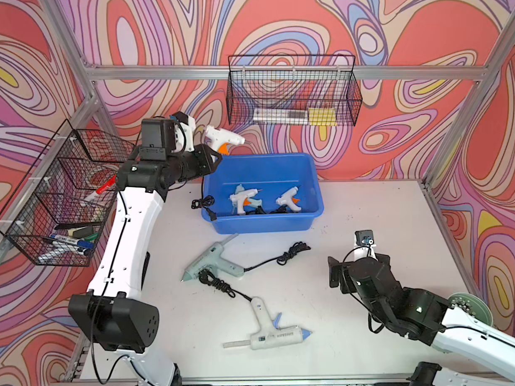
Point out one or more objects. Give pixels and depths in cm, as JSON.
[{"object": "clear box in basket", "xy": [284, 116], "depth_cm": 83.7}, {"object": "large mint glue gun", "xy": [213, 257], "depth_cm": 98.0}, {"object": "large white blue glue gun", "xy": [268, 334], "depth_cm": 81.5}]
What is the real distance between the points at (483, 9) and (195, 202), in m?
0.921
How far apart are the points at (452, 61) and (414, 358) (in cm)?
86.2
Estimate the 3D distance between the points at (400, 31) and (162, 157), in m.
0.749
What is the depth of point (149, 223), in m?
0.508
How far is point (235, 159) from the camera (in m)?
1.151
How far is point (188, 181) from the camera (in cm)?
66.6
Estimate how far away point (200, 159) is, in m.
0.671
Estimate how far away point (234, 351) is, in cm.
82.7
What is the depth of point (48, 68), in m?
0.782
